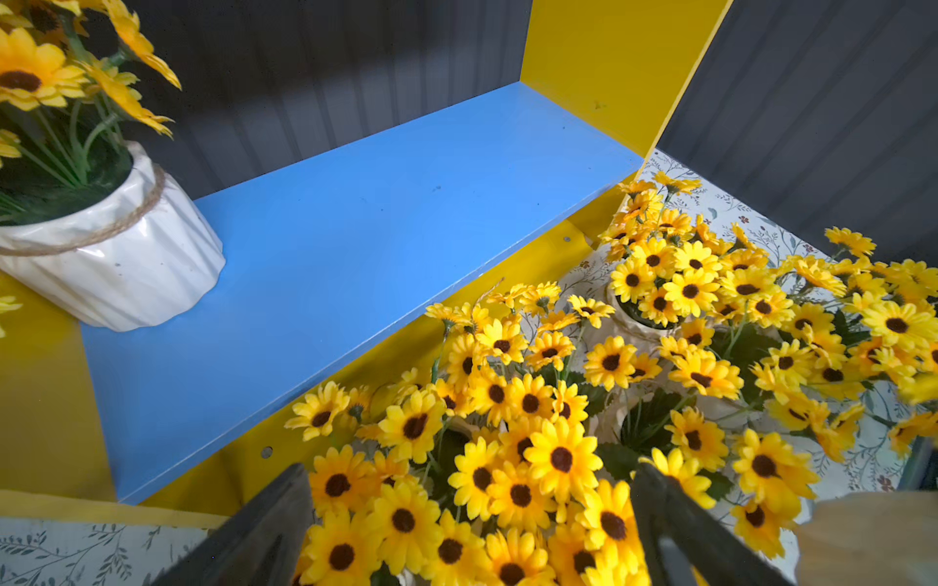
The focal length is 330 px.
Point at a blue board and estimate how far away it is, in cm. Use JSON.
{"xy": [359, 233], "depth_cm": 27.6}
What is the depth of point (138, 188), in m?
0.18
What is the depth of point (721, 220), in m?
0.54
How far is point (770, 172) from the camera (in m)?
0.58
